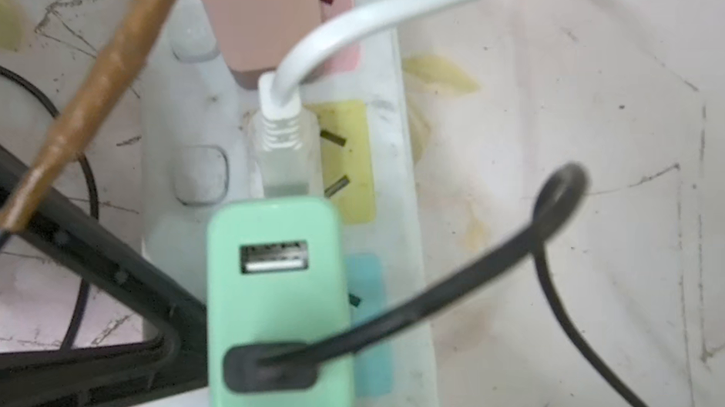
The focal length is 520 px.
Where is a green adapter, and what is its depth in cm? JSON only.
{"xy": [277, 268], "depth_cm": 9.0}
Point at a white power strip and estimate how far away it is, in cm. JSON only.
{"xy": [195, 104], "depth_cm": 15.4}
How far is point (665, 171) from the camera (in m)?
0.17
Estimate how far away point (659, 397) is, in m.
0.15
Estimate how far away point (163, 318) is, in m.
0.12
